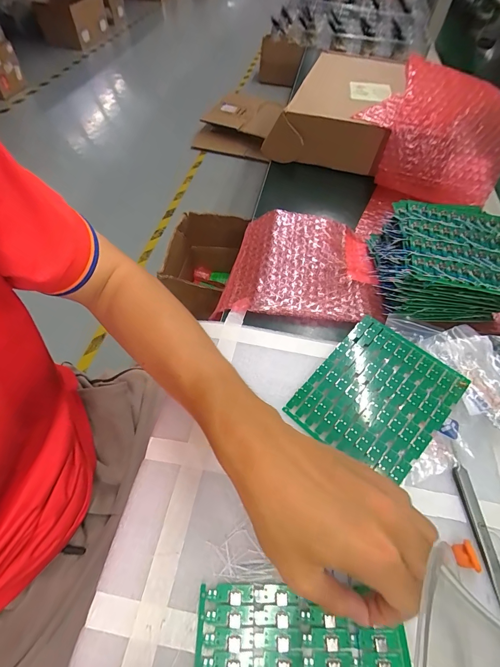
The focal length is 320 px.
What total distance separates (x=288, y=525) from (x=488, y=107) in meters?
0.592

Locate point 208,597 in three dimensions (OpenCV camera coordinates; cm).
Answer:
(-2.9, 18.5, 22.7)

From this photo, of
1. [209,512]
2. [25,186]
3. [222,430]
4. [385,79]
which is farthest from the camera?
[385,79]

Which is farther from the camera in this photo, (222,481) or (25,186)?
(222,481)

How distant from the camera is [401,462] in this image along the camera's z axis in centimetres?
27.9

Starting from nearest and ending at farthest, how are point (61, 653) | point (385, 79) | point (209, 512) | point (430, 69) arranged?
point (209, 512) < point (61, 653) < point (430, 69) < point (385, 79)

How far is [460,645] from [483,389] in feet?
0.647

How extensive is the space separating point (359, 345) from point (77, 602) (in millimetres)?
427

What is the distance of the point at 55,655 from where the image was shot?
333 millimetres

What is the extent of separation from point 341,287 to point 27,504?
421 millimetres

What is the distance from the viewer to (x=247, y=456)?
198 millimetres

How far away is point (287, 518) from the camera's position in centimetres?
18.0

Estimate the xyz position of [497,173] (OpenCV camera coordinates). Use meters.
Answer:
(0.353, -0.228, 0.462)

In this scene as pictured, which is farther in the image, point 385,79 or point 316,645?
point 385,79

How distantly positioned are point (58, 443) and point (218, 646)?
0.865ft

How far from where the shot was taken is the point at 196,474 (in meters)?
0.275

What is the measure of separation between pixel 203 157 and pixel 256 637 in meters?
2.506

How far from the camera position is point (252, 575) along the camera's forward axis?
23.6 cm

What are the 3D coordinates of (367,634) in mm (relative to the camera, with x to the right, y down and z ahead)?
(80, 204, 220)

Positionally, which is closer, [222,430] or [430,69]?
[222,430]

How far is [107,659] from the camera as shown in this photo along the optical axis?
21.2cm

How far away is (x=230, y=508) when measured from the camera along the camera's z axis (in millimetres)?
260

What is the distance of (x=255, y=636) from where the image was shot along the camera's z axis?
0.217m
